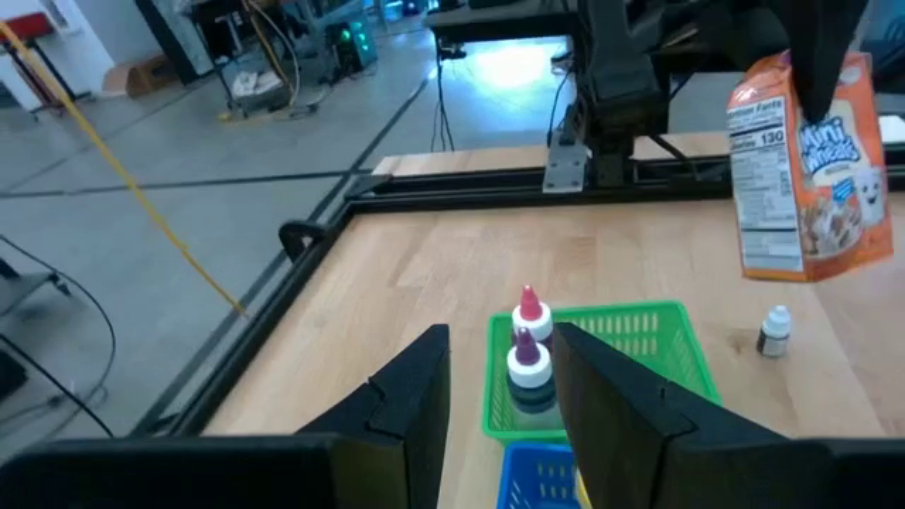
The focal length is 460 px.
1. How far is the bottle at 532,317 displaced sideways from the gripper fingers?
right by 4.0cm
2. how much up/down does the arm need to go, in the gripper frame, to face the orange packet at 809,168 straight on
up by 1.6cm
3. In gripper-forward terms, how far away is the green basket at 645,330 from the tips?
about 22.7cm
4. How far forward until the jaws are level with the orange packet at 809,168?
about 16.0cm
5. L/R offset to the orange packet at 809,168 from the tips?
right by 18.7cm
